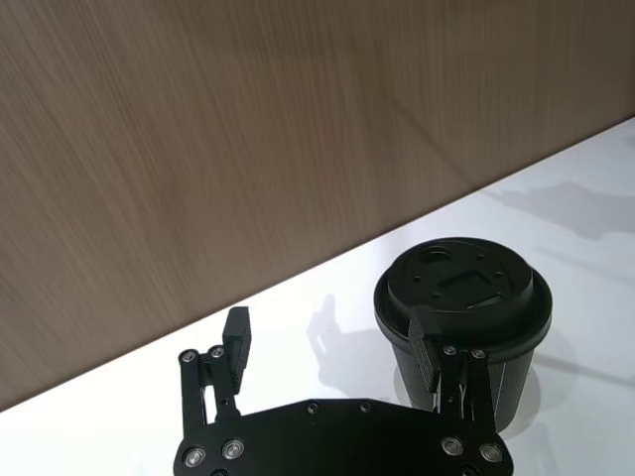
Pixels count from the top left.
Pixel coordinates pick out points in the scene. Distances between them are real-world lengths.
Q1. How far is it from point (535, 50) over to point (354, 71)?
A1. Approx. 24.6 centimetres.

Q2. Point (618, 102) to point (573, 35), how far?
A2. Approx. 16.9 centimetres.

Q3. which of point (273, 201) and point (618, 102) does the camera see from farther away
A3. Point (618, 102).

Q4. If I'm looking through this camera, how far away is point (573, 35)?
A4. Approx. 47.2 centimetres.

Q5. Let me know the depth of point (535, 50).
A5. Approx. 45.3 centimetres.

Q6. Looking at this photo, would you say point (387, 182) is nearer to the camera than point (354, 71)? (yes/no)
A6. No.

